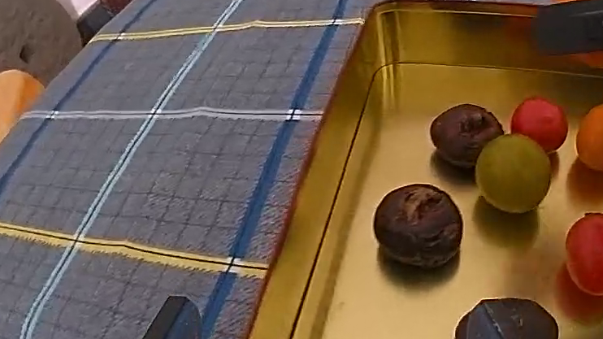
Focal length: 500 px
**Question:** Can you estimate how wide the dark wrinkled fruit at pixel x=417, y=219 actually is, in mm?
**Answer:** Roughly 38 mm.

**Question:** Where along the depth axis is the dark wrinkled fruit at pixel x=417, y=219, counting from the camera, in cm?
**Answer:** Roughly 20.7 cm.

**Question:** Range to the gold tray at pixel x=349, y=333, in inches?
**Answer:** Roughly 8.0 in.

